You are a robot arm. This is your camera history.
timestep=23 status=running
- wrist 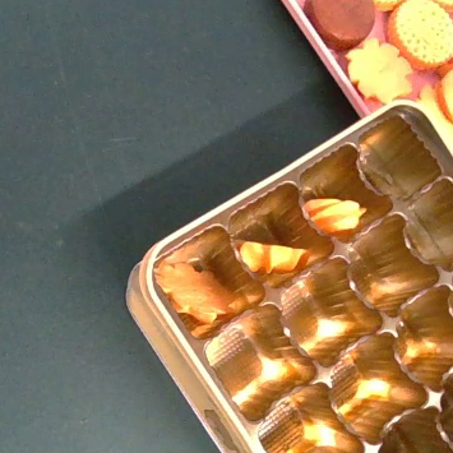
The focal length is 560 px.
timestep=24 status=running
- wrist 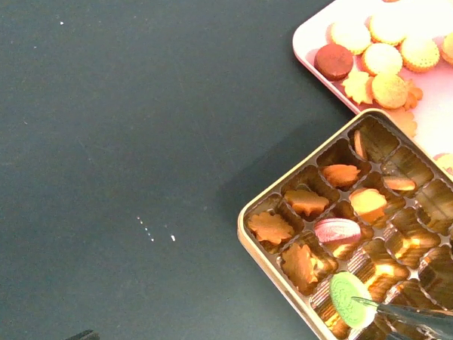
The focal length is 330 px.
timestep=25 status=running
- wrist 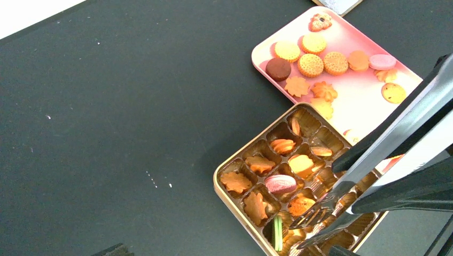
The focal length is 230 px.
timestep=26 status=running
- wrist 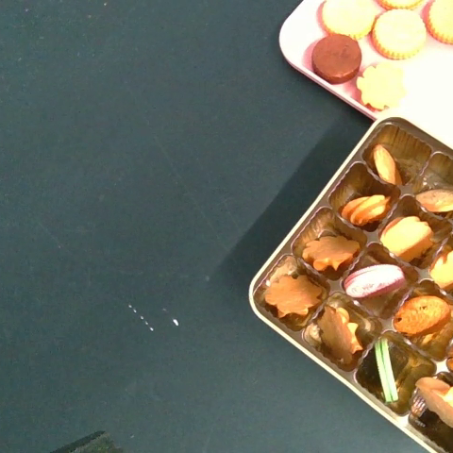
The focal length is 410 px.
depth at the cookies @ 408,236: 0.300 m
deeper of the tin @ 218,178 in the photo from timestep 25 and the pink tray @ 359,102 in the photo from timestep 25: The pink tray
